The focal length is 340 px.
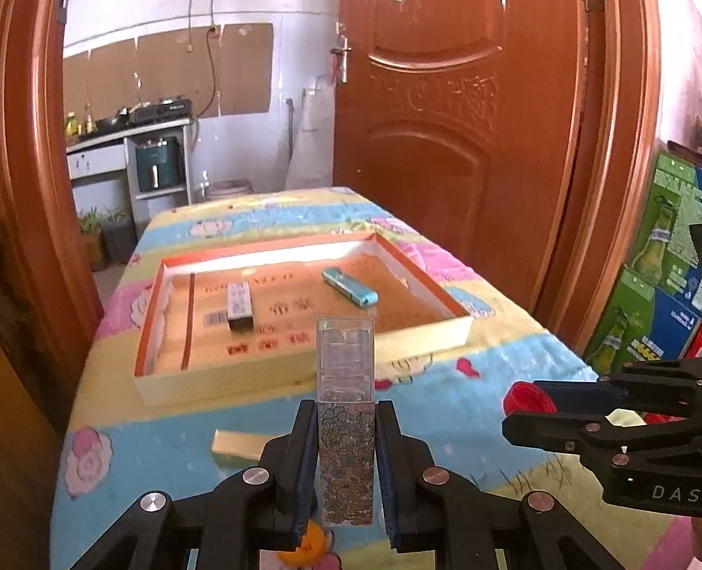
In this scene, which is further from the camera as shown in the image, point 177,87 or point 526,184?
point 177,87

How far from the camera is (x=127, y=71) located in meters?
1.498

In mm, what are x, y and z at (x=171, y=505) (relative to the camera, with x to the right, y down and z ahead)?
(-43, 51, 60)

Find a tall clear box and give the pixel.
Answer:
(344, 385)

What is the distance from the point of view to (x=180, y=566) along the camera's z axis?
2.05 inches

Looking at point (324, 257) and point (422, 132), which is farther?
point (422, 132)

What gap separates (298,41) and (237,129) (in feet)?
2.448

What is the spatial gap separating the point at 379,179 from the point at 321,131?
0.740 m

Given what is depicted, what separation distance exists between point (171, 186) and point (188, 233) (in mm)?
1383

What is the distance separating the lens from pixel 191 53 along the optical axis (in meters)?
1.627

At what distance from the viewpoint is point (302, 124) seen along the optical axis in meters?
1.649

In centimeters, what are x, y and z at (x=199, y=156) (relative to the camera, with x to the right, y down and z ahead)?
(-96.9, -85.3, 195.1)

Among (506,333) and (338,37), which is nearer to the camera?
(506,333)

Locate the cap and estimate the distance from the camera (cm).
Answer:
(524, 397), 15.9 cm

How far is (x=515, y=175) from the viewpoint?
67.0 centimetres

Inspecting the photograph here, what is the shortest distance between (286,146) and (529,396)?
7.606ft

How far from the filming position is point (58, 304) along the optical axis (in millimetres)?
249

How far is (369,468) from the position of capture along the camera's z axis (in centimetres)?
10.1

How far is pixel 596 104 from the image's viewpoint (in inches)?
18.90
